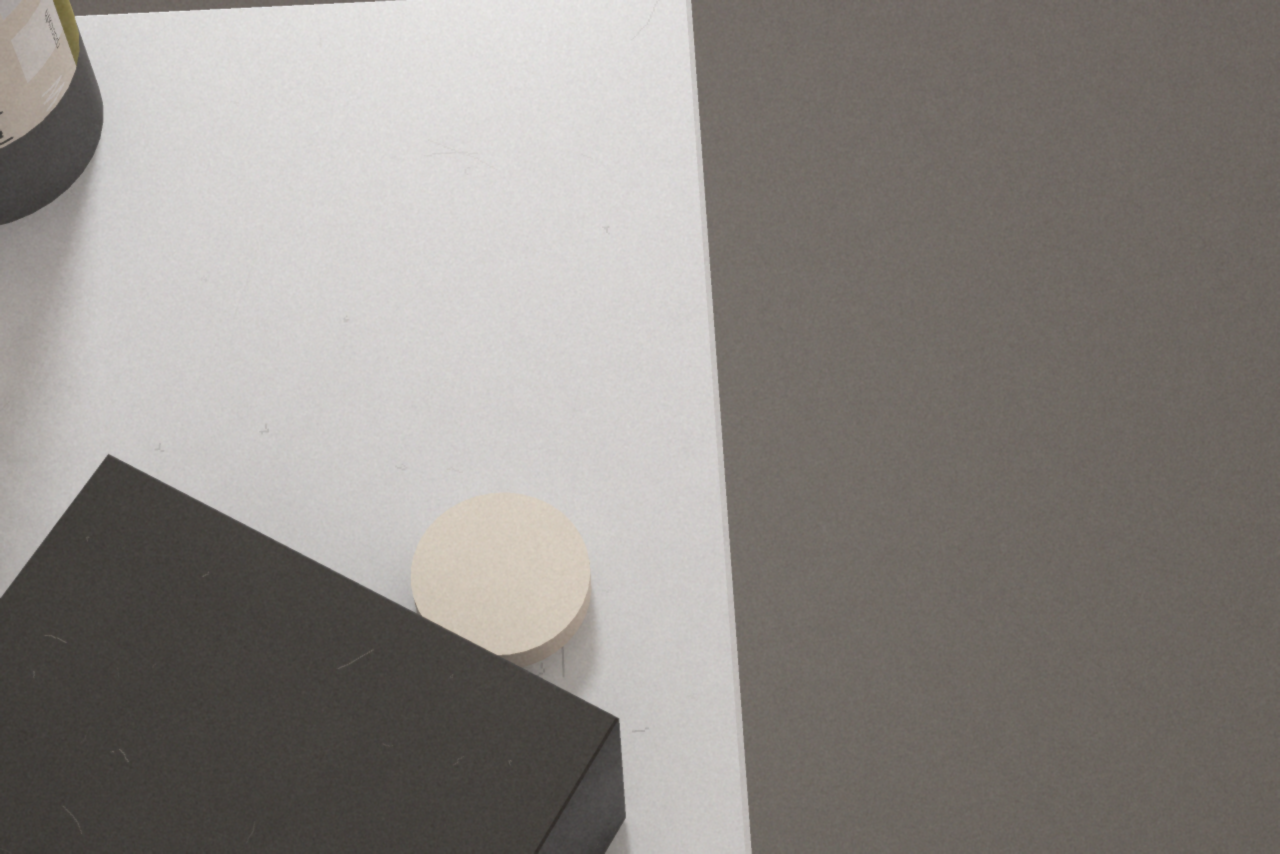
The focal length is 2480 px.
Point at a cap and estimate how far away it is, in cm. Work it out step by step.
Position in the image: (504, 575)
Endpoints: (427, 530), (586, 612)
Size in the image = √((586 - 427)² + (612 - 530)²) = 179 px
Real size ≈ 5.8 cm
Distance = focal length × real size / size in the image = 2480 × 5.8 / 179 = 80.4 cm
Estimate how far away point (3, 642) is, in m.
0.69
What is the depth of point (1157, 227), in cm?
183.0
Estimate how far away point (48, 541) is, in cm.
70.5
